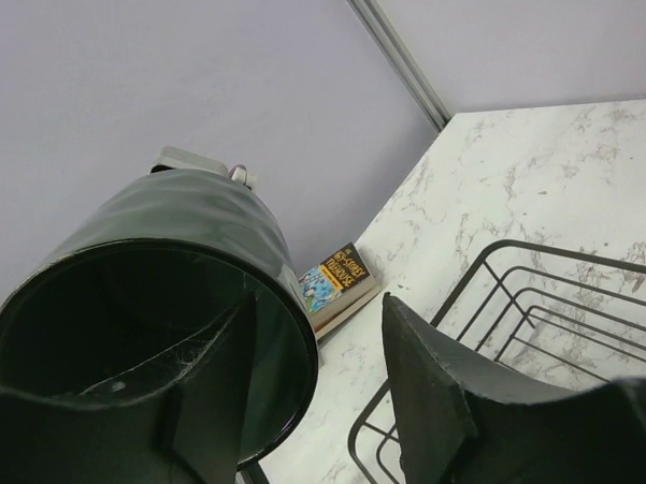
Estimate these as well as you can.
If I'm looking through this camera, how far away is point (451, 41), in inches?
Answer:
27.4 inches
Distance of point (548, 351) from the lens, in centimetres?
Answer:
42.6 centimetres
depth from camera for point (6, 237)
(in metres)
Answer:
0.581 metres
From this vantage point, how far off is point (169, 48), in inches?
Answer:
24.6 inches
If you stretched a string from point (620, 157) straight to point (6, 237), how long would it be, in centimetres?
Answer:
81.9 centimetres
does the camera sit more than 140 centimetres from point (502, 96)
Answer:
no
